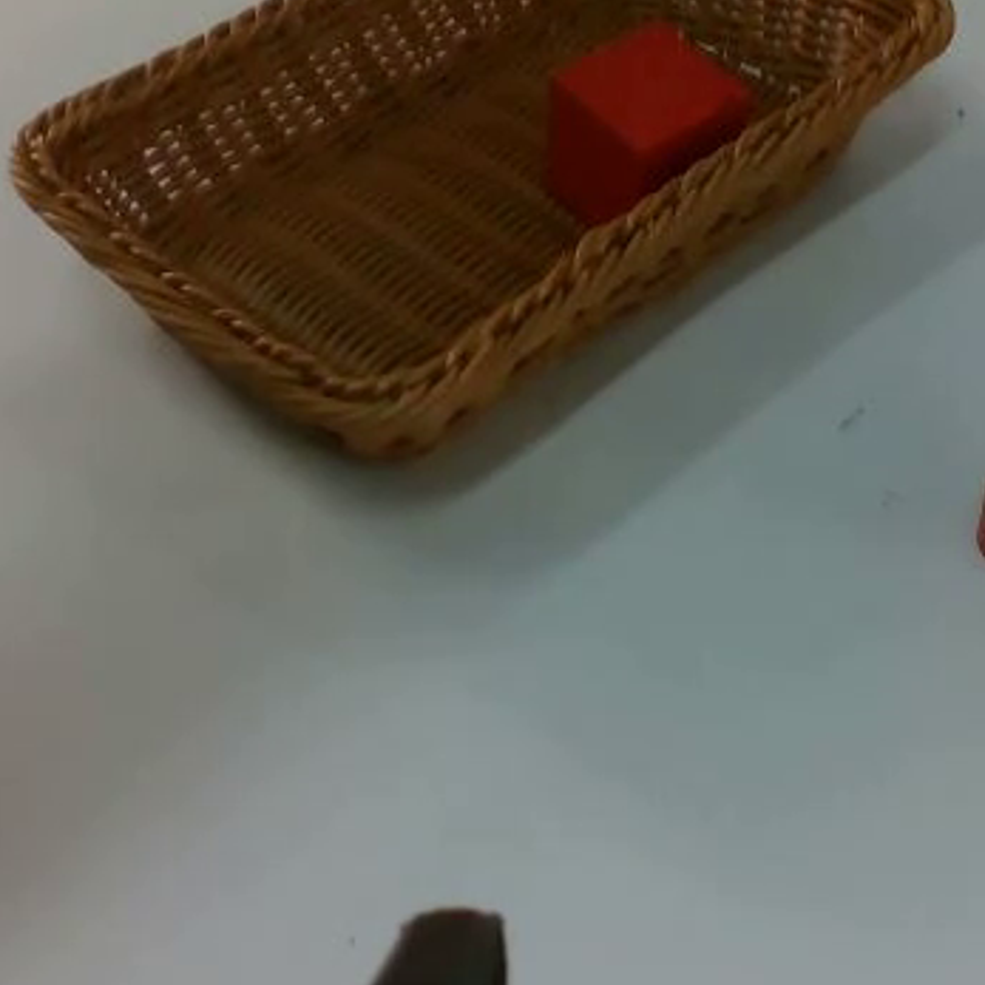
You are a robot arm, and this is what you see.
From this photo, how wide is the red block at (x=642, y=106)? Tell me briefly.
6.7 centimeters, roughly.

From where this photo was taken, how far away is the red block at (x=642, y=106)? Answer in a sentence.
Its depth is about 57.6 centimeters.

